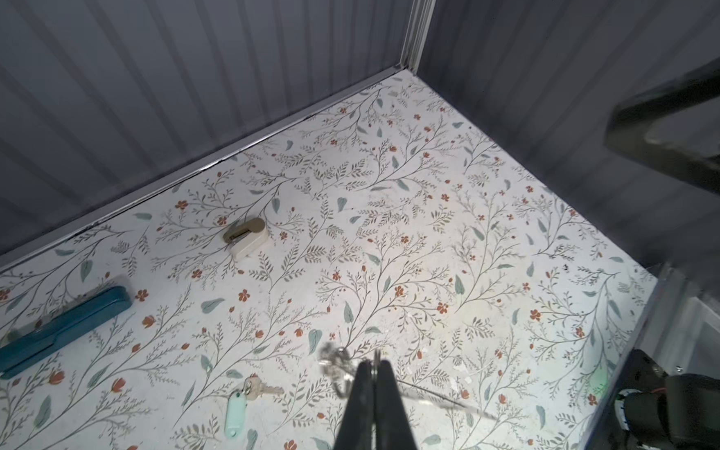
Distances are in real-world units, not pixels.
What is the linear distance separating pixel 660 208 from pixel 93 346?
3.111ft

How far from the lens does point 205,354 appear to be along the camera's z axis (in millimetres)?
396

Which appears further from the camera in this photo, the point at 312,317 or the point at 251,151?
the point at 251,151

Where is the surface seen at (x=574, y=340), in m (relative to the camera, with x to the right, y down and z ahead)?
(0.360, 0.181, 0.447)

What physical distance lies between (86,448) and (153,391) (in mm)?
77

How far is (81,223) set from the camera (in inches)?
18.15

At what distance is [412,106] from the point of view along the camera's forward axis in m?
0.661

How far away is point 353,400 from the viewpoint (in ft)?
0.249

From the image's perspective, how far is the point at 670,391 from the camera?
1.056ft

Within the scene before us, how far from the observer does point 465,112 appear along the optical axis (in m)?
0.716

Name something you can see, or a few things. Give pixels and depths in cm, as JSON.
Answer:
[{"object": "keys", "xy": [252, 392], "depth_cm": 38.0}, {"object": "teal oblong case", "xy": [56, 331], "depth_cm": 36.6}]

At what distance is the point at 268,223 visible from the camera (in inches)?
19.30

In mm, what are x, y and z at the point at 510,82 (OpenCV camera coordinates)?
(331, -295, 585)

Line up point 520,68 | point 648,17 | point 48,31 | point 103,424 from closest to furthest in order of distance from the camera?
point 48,31 < point 103,424 < point 648,17 < point 520,68

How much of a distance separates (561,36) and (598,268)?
41.0 cm

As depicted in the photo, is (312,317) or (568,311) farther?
(568,311)

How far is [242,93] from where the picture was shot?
0.519m

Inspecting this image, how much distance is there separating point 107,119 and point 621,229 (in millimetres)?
951
